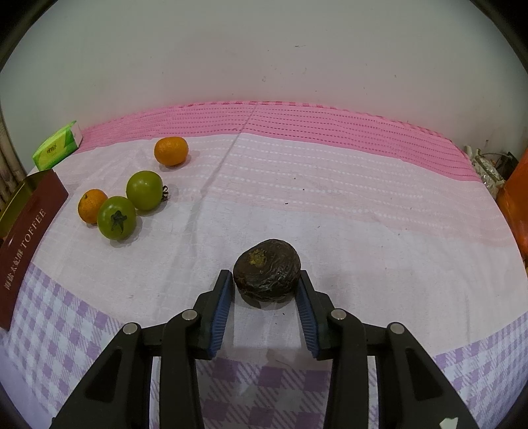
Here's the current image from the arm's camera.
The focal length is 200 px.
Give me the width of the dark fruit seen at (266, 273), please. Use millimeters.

37 millimeters

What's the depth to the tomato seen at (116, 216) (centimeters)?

12.8 centimeters

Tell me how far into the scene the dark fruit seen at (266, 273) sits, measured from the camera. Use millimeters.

102 millimeters

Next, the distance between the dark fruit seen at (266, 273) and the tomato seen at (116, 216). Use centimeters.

12.3 centimeters

